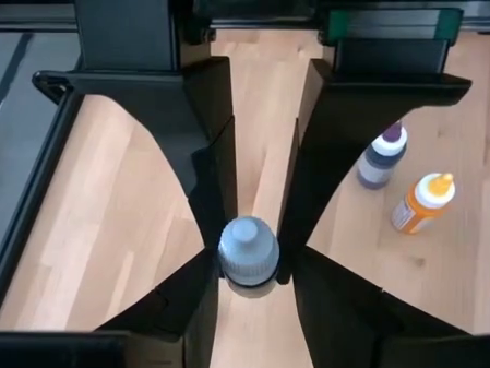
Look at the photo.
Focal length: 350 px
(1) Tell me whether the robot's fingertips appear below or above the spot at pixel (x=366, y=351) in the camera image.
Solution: above
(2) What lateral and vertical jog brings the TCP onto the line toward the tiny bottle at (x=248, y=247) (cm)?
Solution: left by 0.5 and up by 1.1
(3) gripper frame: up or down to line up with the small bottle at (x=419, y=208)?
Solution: down
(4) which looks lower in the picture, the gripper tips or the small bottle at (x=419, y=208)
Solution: the gripper tips
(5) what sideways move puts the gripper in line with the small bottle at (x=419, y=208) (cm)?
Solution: right by 15.3
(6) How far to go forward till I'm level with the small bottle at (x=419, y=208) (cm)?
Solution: 18.4
